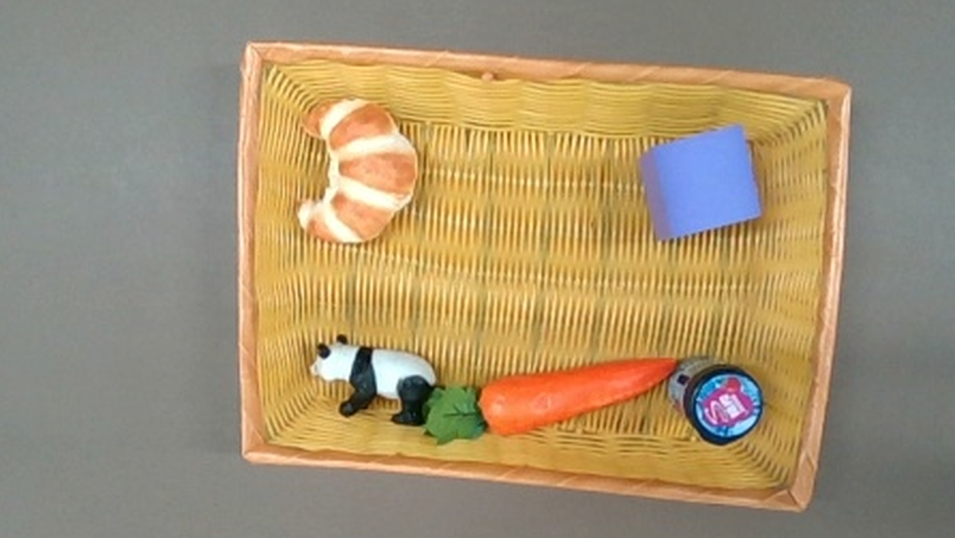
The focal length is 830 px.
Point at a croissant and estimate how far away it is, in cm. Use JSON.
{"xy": [375, 170], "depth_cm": 56.4}
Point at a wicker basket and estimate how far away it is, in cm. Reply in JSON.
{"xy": [523, 262], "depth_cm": 61.4}
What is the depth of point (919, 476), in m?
0.619
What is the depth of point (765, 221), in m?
0.593
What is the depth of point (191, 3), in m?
0.606
